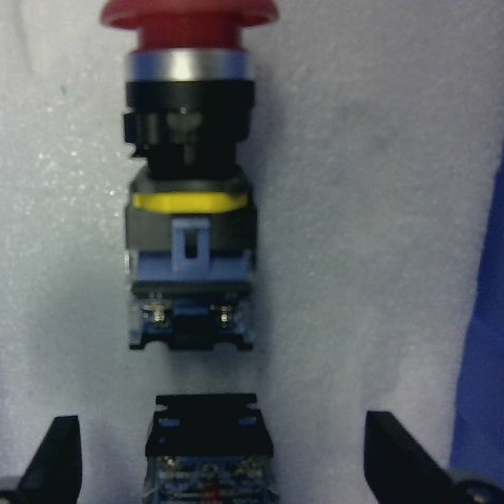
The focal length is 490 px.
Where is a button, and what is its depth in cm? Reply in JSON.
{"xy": [189, 17], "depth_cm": 9.4}
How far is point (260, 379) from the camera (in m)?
0.151
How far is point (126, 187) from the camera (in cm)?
13.5
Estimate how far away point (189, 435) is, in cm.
13.5
